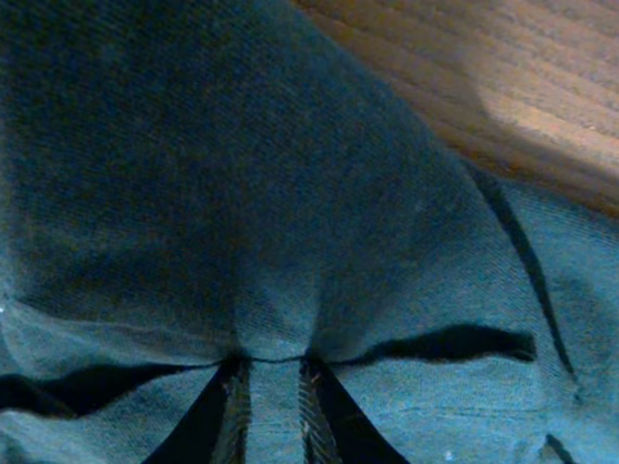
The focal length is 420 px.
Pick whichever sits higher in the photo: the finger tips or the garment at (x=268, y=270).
the garment at (x=268, y=270)
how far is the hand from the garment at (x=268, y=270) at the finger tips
28 mm
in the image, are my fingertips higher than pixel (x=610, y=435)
yes
